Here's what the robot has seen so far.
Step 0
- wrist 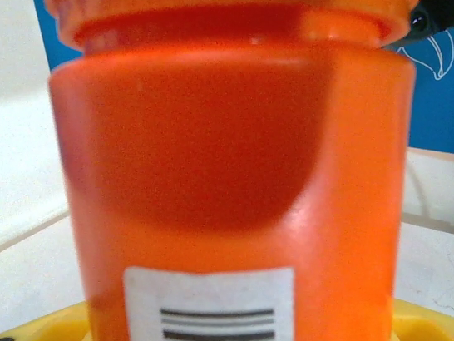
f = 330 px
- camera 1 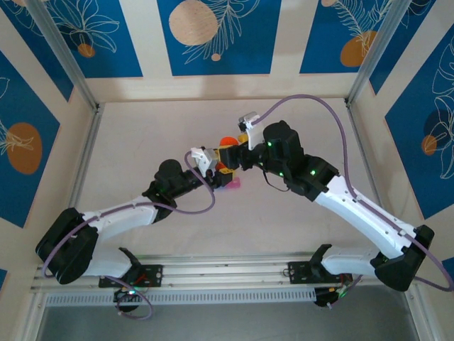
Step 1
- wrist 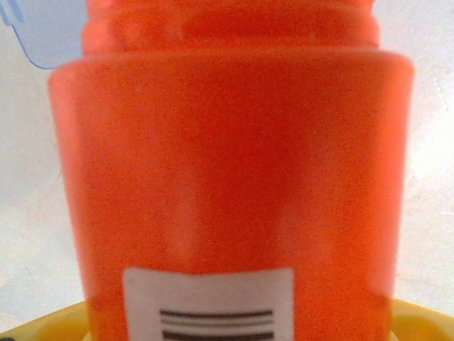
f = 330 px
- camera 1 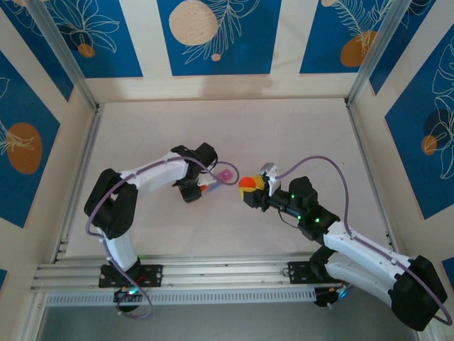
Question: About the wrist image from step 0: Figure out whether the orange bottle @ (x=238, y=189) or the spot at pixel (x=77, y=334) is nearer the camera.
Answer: Going with the orange bottle @ (x=238, y=189).

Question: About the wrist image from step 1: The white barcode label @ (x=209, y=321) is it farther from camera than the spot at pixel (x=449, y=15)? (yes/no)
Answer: No.

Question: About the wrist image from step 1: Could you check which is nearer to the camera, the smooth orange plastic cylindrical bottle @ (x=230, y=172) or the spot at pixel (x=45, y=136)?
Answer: The smooth orange plastic cylindrical bottle @ (x=230, y=172), it seems.

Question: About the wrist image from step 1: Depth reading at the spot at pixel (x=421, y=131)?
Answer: Looks like 0.105 metres.

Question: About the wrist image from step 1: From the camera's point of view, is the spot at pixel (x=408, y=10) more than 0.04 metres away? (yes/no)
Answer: Yes.

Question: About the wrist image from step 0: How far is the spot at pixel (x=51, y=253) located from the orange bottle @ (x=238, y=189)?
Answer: Close to 0.564 metres.

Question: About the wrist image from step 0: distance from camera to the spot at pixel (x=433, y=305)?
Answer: I'd say 0.406 metres.

